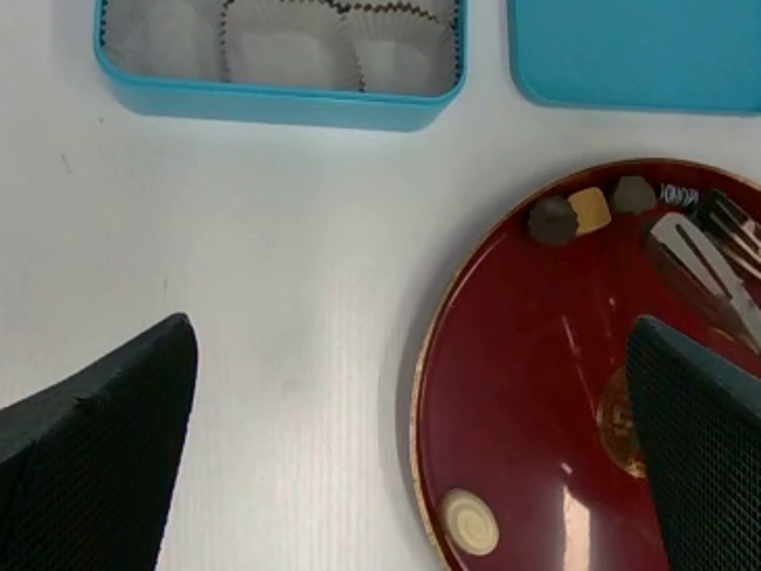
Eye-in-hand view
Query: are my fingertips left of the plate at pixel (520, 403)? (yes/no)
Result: Yes.
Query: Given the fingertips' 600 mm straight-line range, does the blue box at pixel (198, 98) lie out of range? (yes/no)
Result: No.
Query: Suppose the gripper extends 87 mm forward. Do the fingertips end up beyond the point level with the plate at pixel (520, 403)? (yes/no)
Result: No.
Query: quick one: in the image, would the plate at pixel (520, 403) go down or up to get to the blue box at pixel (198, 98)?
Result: up
